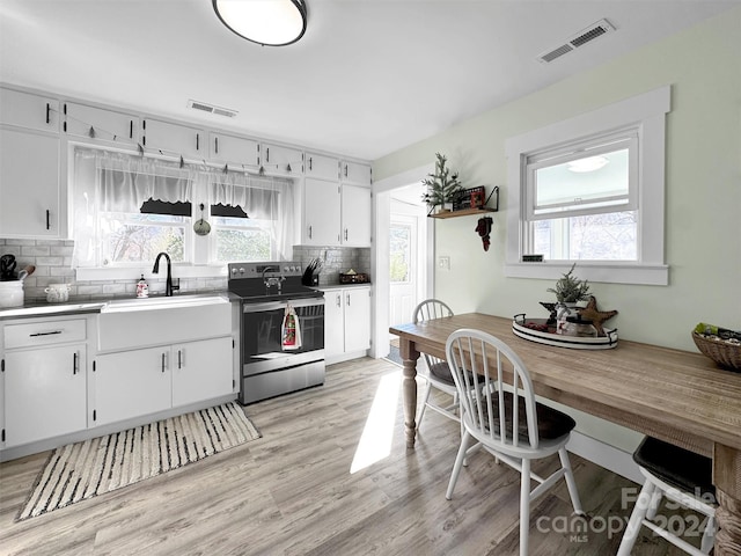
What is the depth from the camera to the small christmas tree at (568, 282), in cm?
204.9
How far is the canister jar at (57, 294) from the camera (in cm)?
255.8
